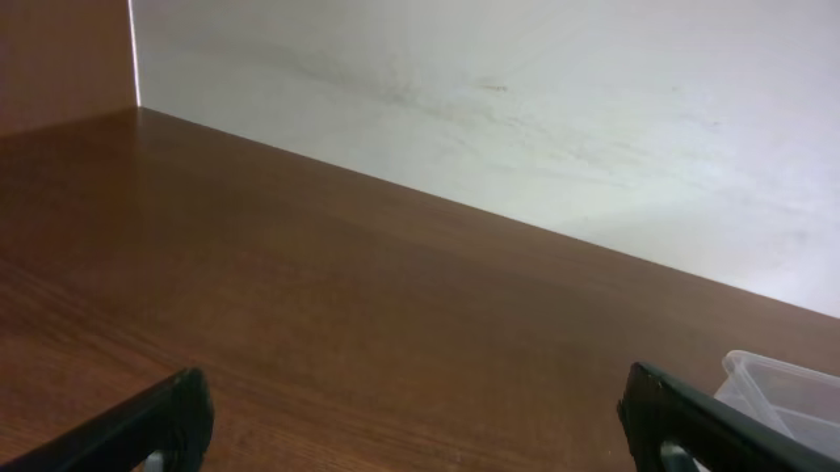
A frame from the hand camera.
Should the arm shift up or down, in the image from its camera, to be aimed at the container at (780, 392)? Down.
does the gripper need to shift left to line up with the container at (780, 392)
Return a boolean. False
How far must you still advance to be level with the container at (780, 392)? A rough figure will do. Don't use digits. Fourteen centimetres.
